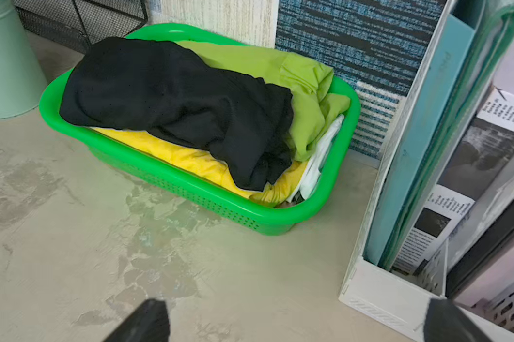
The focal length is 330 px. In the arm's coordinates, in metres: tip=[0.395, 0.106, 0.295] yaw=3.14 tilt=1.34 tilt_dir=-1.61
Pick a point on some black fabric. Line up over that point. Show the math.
Black fabric: pixel (146, 85)
Where the gripper would land: below the picture
Offset right in the picture ≈ -0.156 m
Offset up in the picture ≈ 0.271 m
Picture right, in the arm's axes = (cos(yaw), sin(yaw)) = (cos(3.14), sin(3.14)) = (-1.000, 0.002)
Picture up, in the arm's axes = (-sin(yaw), cos(yaw)) = (-0.002, -1.000)
Move = offset right × picture right + offset up × picture up = -0.156 × (-1.000, 0.002) + 0.271 × (-0.002, -1.000) = (0.155, -0.271) m
Target = tip + move = (0.395, 0.106) + (0.155, -0.271) = (0.550, -0.165) m
Length of the move = √(0.155² + (-0.271)²) = 0.312 m
Already lined up (within 0.02 m)? 0.312 ≥ 0.02, so no
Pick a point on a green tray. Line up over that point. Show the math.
Green tray: pixel (272, 220)
Where the gripper would land: below the picture
Offset right in the picture ≈ -0.003 m
Offset up in the picture ≈ 0.161 m
Picture right, in the arm's axes = (cos(yaw), sin(yaw)) = (cos(3.14), sin(3.14)) = (-1.000, 0.002)
Picture up, in the arm's axes = (-sin(yaw), cos(yaw)) = (-0.002, -1.000)
Move = offset right × picture right + offset up × picture up = -0.003 × (-1.000, 0.002) + 0.161 × (-0.002, -1.000) = (0.003, -0.161) m
Target = tip + move = (0.395, 0.106) + (0.003, -0.161) = (0.398, -0.055) m
Length of the move = √(0.003² + (-0.161)²) = 0.161 m
Already lined up (within 0.02 m)? 0.161 ≥ 0.02, so no
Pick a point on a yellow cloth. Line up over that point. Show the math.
Yellow cloth: pixel (194, 160)
Where the gripper would land: below the picture
Offset right in the picture ≈ -0.093 m
Offset up in the picture ≈ 0.221 m
Picture right, in the arm's axes = (cos(yaw), sin(yaw)) = (cos(3.14), sin(3.14)) = (-1.000, 0.002)
Picture up, in the arm's axes = (-sin(yaw), cos(yaw)) = (-0.002, -1.000)
Move = offset right × picture right + offset up × picture up = -0.093 × (-1.000, 0.002) + 0.221 × (-0.002, -1.000) = (0.093, -0.221) m
Target = tip + move = (0.395, 0.106) + (0.093, -0.221) = (0.488, -0.115) m
Length of the move = √(0.093² + (-0.221)²) = 0.240 m
Already lined up (within 0.02 m)? 0.240 ≥ 0.02, so no
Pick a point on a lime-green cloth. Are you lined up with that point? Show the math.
Lime-green cloth: pixel (288, 69)
Where the gripper would land: below the picture
Offset right in the picture ≈ 0.002 m
Offset up in the picture ≈ 0.366 m
Picture right, in the arm's axes = (cos(yaw), sin(yaw)) = (cos(3.14), sin(3.14)) = (-1.000, 0.002)
Picture up, in the arm's axes = (-sin(yaw), cos(yaw)) = (-0.002, -1.000)
Move = offset right × picture right + offset up × picture up = 0.002 × (-1.000, 0.002) + 0.366 × (-0.002, -1.000) = (-0.003, -0.366) m
Target = tip + move = (0.395, 0.106) + (-0.003, -0.366) = (0.392, -0.260) m
Length of the move = √((-0.003)² + (-0.366)²) = 0.366 m
Lined up (within 0.02 m)? 0.366 ≥ 0.02, so no
